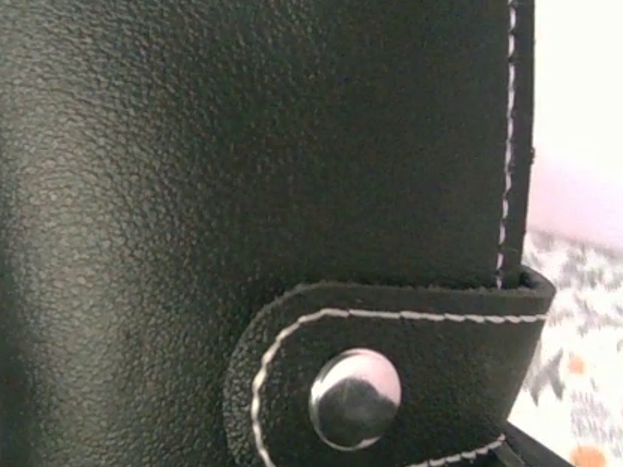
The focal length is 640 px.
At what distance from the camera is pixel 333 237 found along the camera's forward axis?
0.219 ft

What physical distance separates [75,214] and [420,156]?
3.6cm

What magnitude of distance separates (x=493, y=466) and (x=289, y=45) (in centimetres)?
5.6

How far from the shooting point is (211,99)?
2.40 inches

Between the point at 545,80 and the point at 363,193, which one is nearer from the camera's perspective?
the point at 363,193

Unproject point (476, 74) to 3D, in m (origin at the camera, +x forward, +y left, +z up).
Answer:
(0.070, -0.017, 0.017)

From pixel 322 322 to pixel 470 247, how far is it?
19mm

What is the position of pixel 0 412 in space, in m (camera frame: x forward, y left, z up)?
(0.067, 0.034, -0.020)

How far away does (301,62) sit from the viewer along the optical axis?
0.207ft

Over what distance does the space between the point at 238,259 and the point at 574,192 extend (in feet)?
1.95

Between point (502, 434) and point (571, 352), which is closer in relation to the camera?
point (502, 434)

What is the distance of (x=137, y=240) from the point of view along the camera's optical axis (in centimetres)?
6.1

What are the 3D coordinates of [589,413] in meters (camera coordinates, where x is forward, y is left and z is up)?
(0.507, -0.208, -0.136)

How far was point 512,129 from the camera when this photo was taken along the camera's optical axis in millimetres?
73

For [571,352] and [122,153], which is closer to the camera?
[122,153]

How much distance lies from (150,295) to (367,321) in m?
0.02

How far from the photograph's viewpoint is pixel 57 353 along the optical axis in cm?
6.3

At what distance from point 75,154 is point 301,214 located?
2.3cm

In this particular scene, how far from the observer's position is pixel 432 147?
69 mm

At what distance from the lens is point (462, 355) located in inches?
2.87

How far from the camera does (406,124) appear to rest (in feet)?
0.22
